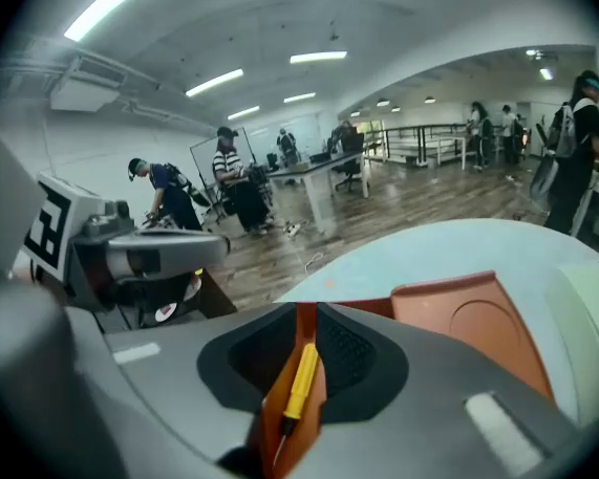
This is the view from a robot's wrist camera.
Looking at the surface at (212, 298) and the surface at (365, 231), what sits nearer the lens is the surface at (212, 298).
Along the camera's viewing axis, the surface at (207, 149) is 2.76 metres out.
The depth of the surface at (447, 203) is 1.49 metres.
